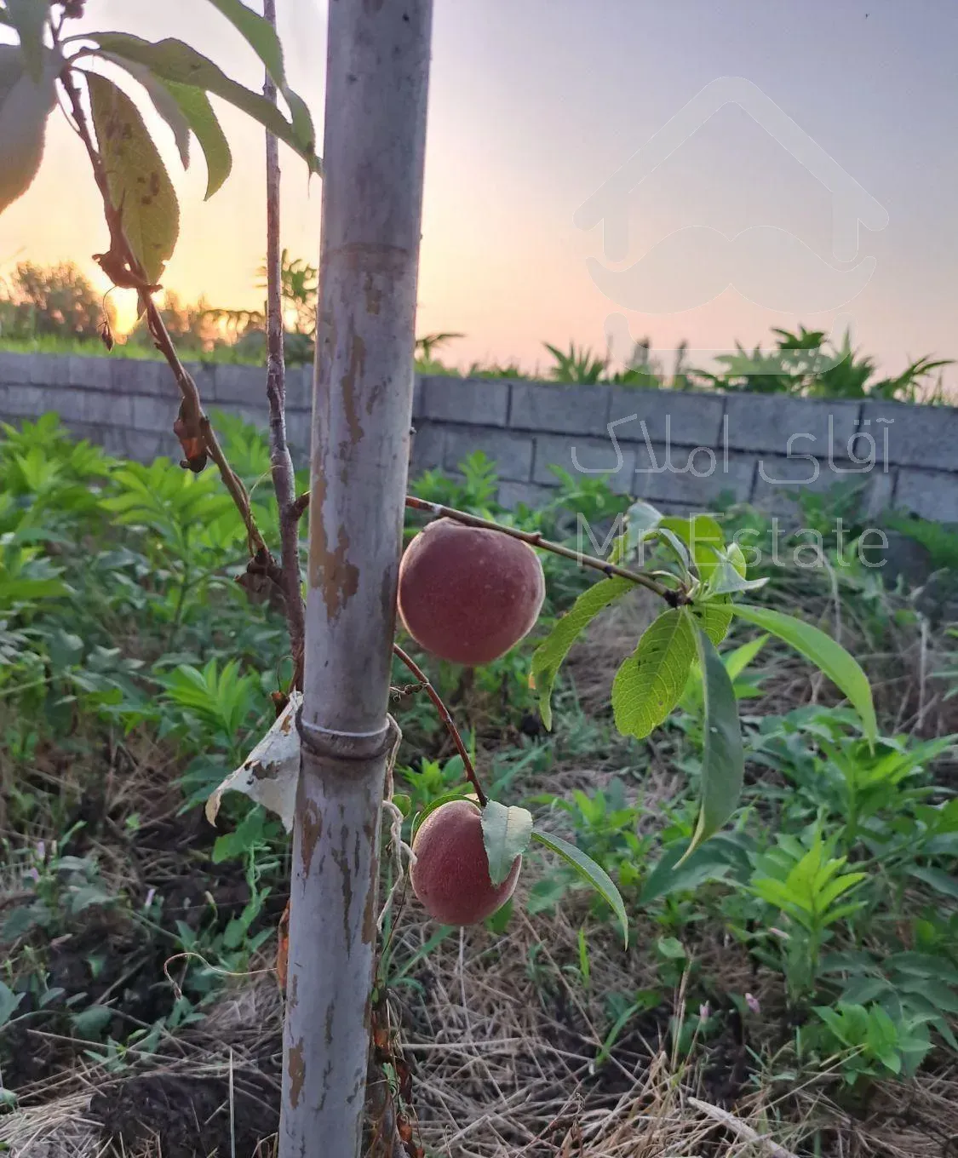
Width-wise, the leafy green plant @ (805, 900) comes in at 0.1 m.
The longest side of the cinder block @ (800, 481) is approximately 0.3 m.
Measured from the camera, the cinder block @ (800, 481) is 2.8 m away.
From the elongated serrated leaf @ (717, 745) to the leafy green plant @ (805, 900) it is 0.7 m.
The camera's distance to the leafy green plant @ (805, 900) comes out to 1.2 m.
